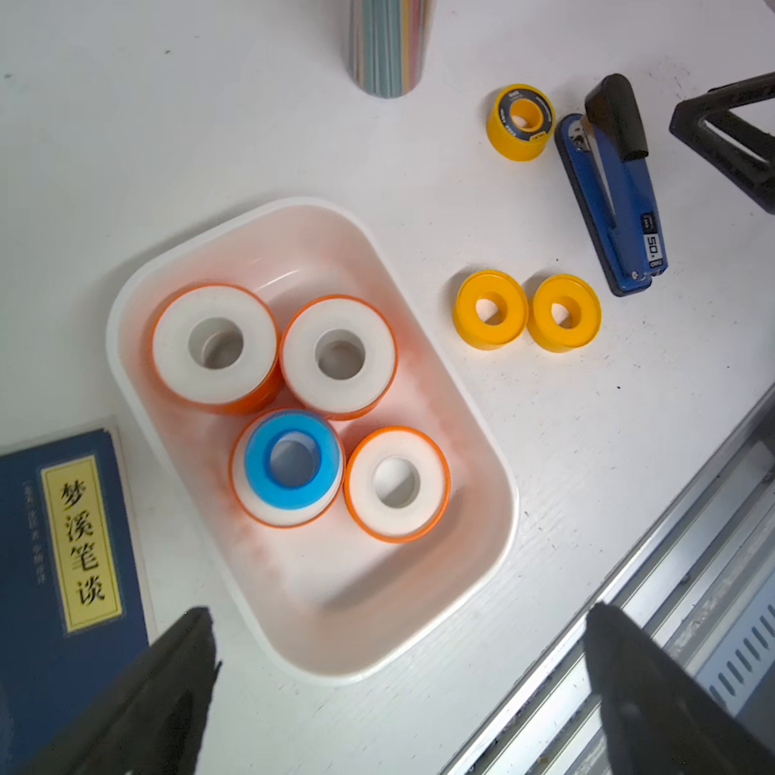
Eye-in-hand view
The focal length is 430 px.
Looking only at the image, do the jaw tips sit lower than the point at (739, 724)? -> No
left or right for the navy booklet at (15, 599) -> Left
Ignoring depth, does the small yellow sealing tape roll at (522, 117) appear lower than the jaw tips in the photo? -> No
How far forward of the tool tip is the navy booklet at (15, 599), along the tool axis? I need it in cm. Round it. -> About 11 cm
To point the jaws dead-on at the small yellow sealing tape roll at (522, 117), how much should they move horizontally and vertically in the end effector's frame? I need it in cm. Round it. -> Right by 9 cm, then up by 11 cm
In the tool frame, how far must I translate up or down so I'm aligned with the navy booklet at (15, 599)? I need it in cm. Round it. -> Down by 13 cm
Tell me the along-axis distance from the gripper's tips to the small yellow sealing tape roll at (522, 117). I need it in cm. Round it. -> About 37 cm
